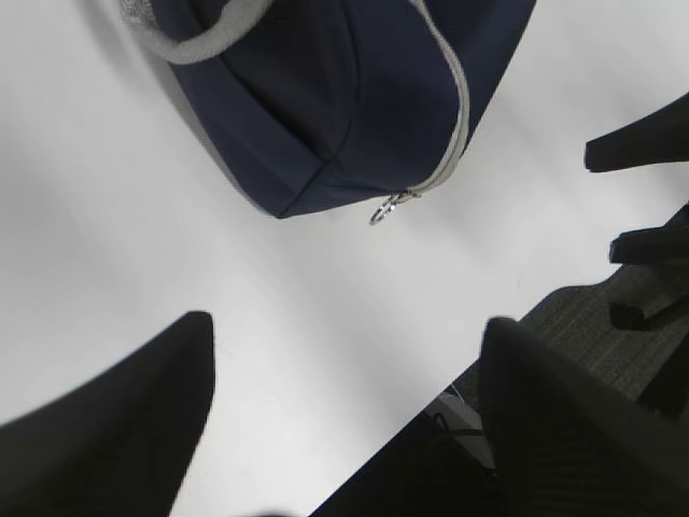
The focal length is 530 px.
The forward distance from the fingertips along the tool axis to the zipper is 13.8 cm.
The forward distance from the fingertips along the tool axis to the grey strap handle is 17.4 cm.
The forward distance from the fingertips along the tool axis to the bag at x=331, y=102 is 11.7 cm.
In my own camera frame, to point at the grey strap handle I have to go up.
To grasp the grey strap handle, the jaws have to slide left.
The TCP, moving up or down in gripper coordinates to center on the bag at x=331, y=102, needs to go 4.8 cm up.
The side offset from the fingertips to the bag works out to 0.9 cm left.
